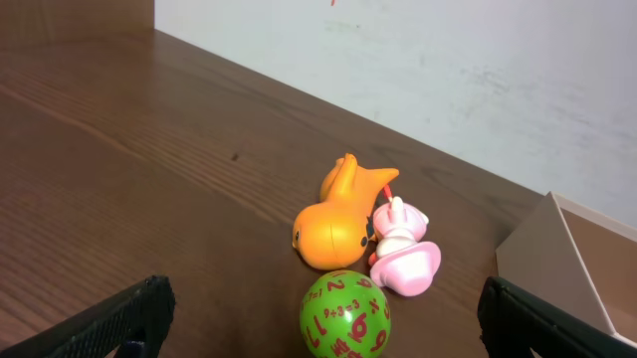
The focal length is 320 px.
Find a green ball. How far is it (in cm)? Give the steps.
Position in the image: (345, 323)
Opposite edges: (301, 314), (389, 314)
Apparent size = 389 - 301 = 88 px
Real size ~ 6.2 cm
Depth = focal length * real size / apparent size = 320 * 6.2 / 88 = 22.5 cm
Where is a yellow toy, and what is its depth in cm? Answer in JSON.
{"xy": [330, 238], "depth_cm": 27.4}
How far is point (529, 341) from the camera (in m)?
0.069
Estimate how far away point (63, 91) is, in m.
0.410
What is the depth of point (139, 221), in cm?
29.3
